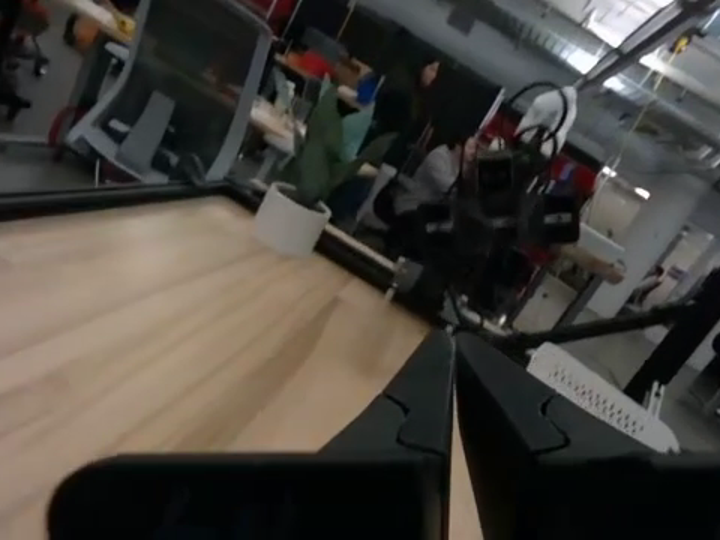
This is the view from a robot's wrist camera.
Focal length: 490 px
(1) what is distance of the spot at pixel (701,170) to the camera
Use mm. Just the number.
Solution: 4241
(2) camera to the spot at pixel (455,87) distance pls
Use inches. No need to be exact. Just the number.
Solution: 164
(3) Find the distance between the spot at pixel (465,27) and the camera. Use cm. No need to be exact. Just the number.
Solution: 439
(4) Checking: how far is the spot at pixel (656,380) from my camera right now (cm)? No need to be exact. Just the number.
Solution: 69
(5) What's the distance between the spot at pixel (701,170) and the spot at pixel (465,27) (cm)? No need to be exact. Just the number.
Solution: 258
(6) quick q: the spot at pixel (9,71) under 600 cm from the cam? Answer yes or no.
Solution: Yes.
